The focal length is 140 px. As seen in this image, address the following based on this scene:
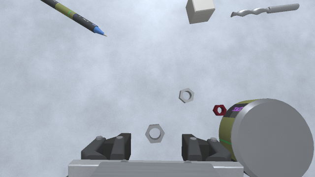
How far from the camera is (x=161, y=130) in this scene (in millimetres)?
161

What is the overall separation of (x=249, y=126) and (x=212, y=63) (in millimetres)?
86

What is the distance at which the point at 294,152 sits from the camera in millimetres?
139

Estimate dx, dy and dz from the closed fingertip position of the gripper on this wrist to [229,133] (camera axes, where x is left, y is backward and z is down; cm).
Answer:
(-7.5, -2.2, -0.3)

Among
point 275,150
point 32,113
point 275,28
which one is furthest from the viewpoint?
point 275,28

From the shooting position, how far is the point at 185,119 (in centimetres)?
17.4

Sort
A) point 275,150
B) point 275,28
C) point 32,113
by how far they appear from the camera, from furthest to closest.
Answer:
point 275,28 > point 32,113 > point 275,150

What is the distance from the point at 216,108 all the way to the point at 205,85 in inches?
1.26

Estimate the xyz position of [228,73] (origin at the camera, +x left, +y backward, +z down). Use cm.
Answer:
(-9.2, -18.5, -1.9)

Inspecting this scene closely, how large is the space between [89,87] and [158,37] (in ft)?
0.35

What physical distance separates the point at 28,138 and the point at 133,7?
0.671ft

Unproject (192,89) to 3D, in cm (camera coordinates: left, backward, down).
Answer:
(-4.4, -18.0, 0.2)

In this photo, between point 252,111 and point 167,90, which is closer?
point 252,111

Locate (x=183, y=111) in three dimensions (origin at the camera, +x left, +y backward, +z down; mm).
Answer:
(-32, -175, 28)

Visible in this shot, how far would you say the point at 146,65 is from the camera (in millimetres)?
182

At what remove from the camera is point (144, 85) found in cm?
17.8

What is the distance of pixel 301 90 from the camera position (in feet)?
0.61

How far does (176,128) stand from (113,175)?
0.387 feet

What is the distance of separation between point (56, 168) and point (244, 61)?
0.26 metres

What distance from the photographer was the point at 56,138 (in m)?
0.16

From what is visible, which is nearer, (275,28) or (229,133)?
(229,133)

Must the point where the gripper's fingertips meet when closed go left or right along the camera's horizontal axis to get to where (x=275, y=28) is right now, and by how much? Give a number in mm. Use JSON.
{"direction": "right", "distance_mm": 165}

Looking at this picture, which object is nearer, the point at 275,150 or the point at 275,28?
the point at 275,150

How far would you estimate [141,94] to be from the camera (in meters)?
0.18

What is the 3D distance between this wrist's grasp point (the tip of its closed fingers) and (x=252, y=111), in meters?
0.10

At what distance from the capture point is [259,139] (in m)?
0.14
